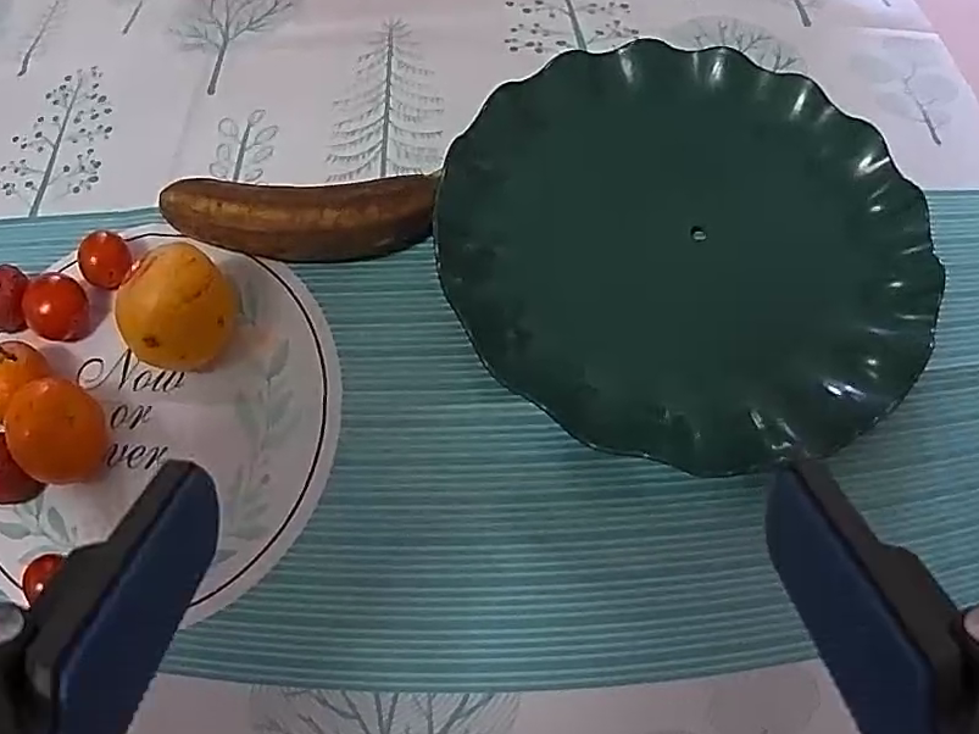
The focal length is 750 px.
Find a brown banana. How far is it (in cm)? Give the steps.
Position in the image: (337, 222)
Endpoints: (298, 185), (299, 262)
Size in the image = √((299 − 298)² + (262 − 185)²) = 77 px
Actual size ≈ 3.5 cm
Depth = focal length × actual size ÷ size in the image = 750 × 3.5 ÷ 77 = 34.1 cm
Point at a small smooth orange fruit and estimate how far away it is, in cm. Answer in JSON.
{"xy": [173, 305], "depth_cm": 28.1}
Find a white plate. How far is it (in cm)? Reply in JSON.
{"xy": [255, 421], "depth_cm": 30.2}
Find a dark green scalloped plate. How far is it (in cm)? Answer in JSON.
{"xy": [674, 250], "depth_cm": 33.8}
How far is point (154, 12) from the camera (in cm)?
47.4
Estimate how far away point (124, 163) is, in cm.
38.9
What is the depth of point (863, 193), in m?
0.344
